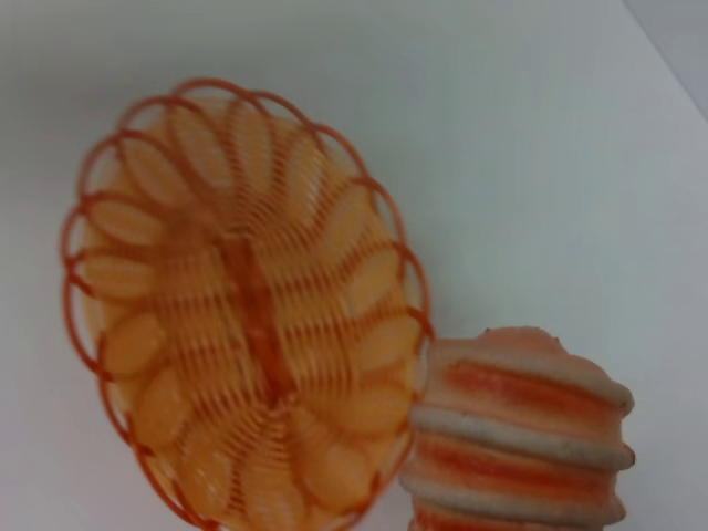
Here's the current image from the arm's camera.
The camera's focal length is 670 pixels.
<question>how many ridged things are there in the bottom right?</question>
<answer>there's just one.</answer>
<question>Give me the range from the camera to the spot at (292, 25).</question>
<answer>34.8cm</answer>
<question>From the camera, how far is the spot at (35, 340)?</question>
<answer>28.7cm</answer>
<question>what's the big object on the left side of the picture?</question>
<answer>it's an oval woven basket with a looped rim.</answer>
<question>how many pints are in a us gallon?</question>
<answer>there are 8 pints in a us gallon.</answer>
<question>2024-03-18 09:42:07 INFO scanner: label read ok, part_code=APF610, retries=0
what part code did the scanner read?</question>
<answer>it read APF610</answer>
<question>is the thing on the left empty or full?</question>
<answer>it looks empty.</answer>
